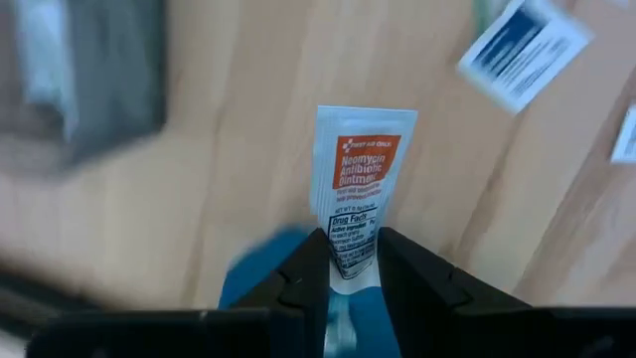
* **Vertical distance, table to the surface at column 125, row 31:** 1.7 in
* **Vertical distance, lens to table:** 8.4 in
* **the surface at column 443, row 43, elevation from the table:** 0.0 in
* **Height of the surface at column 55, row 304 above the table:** 0.6 in
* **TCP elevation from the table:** 4.5 in
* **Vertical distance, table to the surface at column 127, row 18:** 1.6 in
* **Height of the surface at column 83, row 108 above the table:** 3.0 in
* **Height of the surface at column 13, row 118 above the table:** 1.8 in
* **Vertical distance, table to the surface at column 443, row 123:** 0.0 in
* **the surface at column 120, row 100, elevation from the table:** 2.0 in
